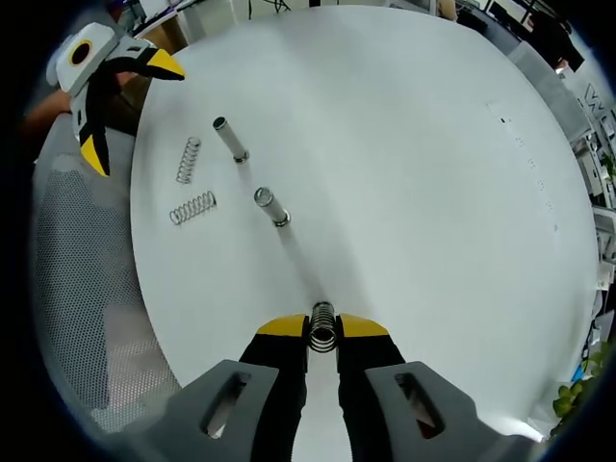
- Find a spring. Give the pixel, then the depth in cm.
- (323, 325), 10.9 cm
